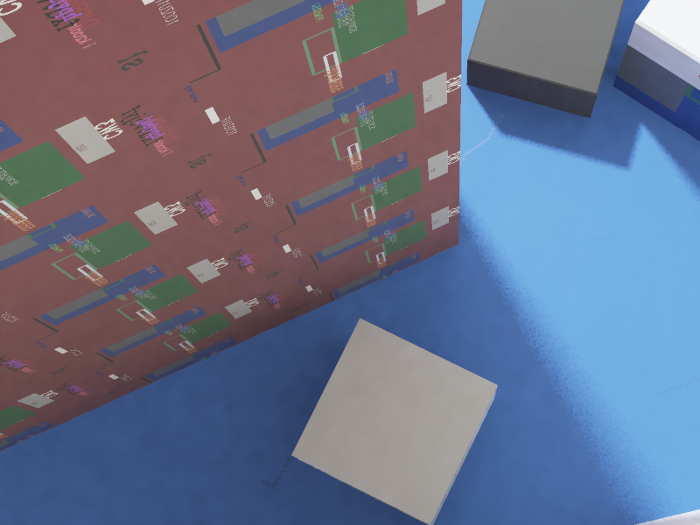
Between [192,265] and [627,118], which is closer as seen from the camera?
[192,265]

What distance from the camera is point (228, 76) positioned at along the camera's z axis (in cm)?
22.1

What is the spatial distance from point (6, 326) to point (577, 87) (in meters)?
0.172

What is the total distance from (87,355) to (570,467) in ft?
0.437

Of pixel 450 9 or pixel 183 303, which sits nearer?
pixel 450 9

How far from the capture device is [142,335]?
1.176ft

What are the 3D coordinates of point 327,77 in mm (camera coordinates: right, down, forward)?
(-3, -28, 240)

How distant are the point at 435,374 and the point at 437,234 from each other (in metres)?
0.038

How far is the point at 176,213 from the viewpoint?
275mm

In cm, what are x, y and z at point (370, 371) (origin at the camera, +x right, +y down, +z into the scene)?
(0.5, 2.6, 38.0)

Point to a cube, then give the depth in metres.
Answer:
(395, 422), 0.378 metres

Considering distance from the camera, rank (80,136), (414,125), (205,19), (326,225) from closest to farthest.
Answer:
(205,19) < (80,136) < (414,125) < (326,225)

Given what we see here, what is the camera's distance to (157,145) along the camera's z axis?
0.236 meters

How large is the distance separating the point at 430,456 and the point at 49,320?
0.109 meters

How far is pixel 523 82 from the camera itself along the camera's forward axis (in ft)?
1.352

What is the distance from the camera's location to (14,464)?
1.376 ft

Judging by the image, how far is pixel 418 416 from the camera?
378mm

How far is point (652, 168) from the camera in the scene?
42.2 centimetres
